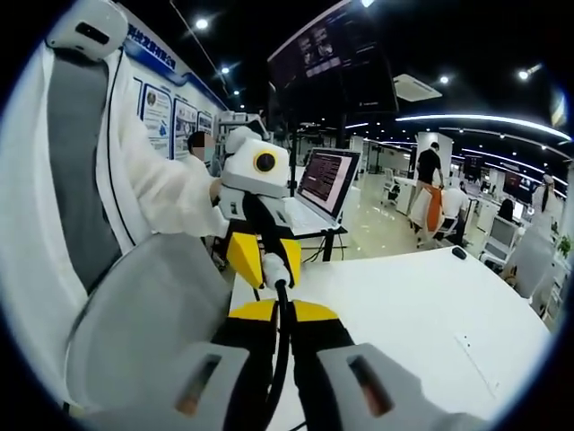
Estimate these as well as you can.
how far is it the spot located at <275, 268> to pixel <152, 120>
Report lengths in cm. 231 cm.
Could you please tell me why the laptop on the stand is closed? It's actually open, with its screen lit.
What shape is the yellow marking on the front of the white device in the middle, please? The yellow marking is a round ring.
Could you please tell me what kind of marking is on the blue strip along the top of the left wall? White written characters.
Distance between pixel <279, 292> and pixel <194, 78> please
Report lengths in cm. 341 cm.
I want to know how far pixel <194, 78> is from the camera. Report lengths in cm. 218 cm.
